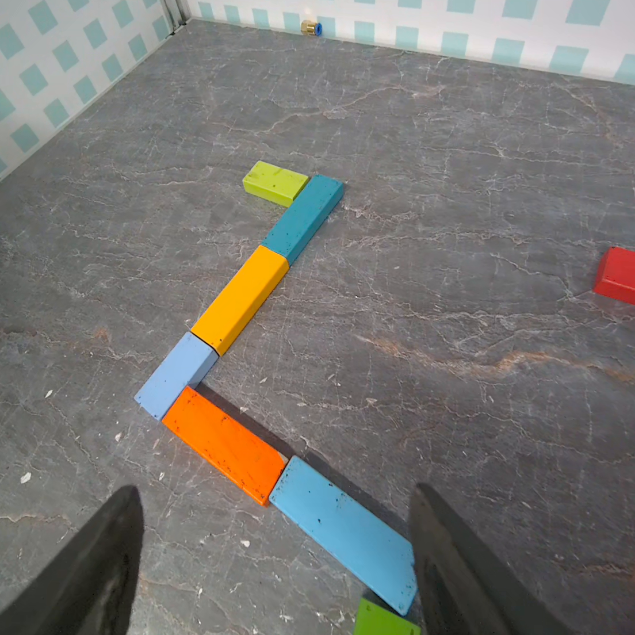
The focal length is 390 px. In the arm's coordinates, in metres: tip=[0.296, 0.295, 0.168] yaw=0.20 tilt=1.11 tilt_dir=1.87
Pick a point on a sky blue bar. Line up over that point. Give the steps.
Sky blue bar: at (343, 530)
Going straight down, the gripper lands at: (333, 565)
Error right in the image ~ 0.008 m
Error up in the image ~ 0.015 m
Image right, in the arm's axes = (cos(yaw), sin(yaw)) = (cos(0.20), sin(0.20)) = (0.980, 0.199)
Image up, in the arm's axes = (-sin(yaw), cos(yaw)) = (-0.199, 0.980)
Move = error right * image right + error up * image up = 0.008 * (0.980, 0.199) + 0.015 * (-0.199, 0.980) = (0.005, 0.016) m
Target = tip + move = (0.296, 0.295) + (0.005, 0.016) = (0.301, 0.311) m
Length of the move = sqrt(0.005**2 + 0.016**2) = 0.017 m
Lined up before moving (within 0.02 m)? 0.017 < 0.02, so yes
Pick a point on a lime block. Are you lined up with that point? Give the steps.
Lime block: at (275, 180)
Going straight down, the gripper lands at: (333, 565)
Error right in the image ~ -0.029 m
Error up in the image ~ 0.285 m
Image right, in the arm's axes = (cos(yaw), sin(yaw)) = (cos(0.20), sin(0.20)) = (0.980, 0.199)
Image up, in the arm's axes = (-sin(yaw), cos(yaw)) = (-0.199, 0.980)
Move = error right * image right + error up * image up = -0.029 * (0.980, 0.199) + 0.285 * (-0.199, 0.980) = (-0.085, 0.274) m
Target = tip + move = (0.296, 0.295) + (-0.085, 0.274) = (0.211, 0.569) m
Length of the move = sqrt((-0.085)**2 + 0.274**2) = 0.287 m
Lined up (within 0.02 m)? 0.287 >= 0.02, so no
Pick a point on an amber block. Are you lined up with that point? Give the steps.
Amber block: at (240, 298)
Going straight down, the gripper lands at: (333, 565)
Error right in the image ~ -0.057 m
Error up in the image ~ 0.165 m
Image right, in the arm's axes = (cos(yaw), sin(yaw)) = (cos(0.20), sin(0.20)) = (0.980, 0.199)
Image up, in the arm's axes = (-sin(yaw), cos(yaw)) = (-0.199, 0.980)
Move = error right * image right + error up * image up = -0.057 * (0.980, 0.199) + 0.165 * (-0.199, 0.980) = (-0.089, 0.150) m
Target = tip + move = (0.296, 0.295) + (-0.089, 0.150) = (0.207, 0.445) m
Length of the move = sqrt((-0.089)**2 + 0.150**2) = 0.174 m
Lined up (within 0.02 m)? 0.174 >= 0.02, so no
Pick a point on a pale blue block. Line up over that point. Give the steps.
Pale blue block: at (175, 375)
Going straight down, the gripper lands at: (333, 565)
Error right in the image ~ -0.105 m
Error up in the image ~ 0.109 m
Image right, in the arm's axes = (cos(yaw), sin(yaw)) = (cos(0.20), sin(0.20)) = (0.980, 0.199)
Image up, in the arm's axes = (-sin(yaw), cos(yaw)) = (-0.199, 0.980)
Move = error right * image right + error up * image up = -0.105 * (0.980, 0.199) + 0.109 * (-0.199, 0.980) = (-0.125, 0.086) m
Target = tip + move = (0.296, 0.295) + (-0.125, 0.086) = (0.171, 0.381) m
Length of the move = sqrt((-0.125)**2 + 0.086**2) = 0.152 m
Lined up before moving (within 0.02 m)? 0.152 >= 0.02, so no
